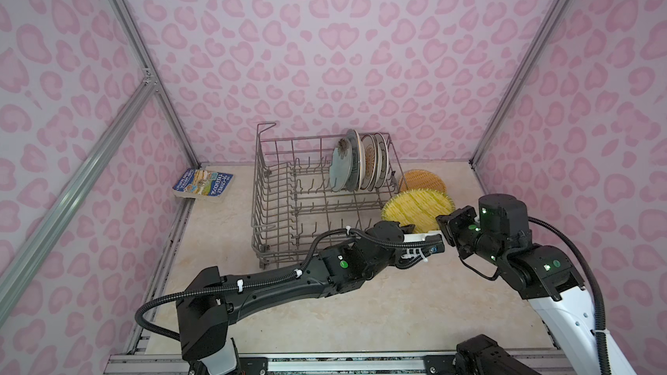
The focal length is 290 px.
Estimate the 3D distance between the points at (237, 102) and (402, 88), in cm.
58.4
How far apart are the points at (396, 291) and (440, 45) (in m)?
0.768
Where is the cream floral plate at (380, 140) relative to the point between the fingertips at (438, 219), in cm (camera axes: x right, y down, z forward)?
-8.5, -23.3, 27.6
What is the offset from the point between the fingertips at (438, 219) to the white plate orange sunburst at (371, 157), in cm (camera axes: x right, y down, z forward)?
-11.5, -17.4, 26.4
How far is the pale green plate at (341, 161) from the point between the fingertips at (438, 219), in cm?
46.4
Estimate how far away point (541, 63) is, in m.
0.891
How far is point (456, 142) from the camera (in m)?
1.203
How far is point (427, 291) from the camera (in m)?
0.886
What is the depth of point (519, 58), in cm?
93.1
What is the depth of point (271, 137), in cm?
116.3
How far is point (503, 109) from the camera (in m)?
1.039
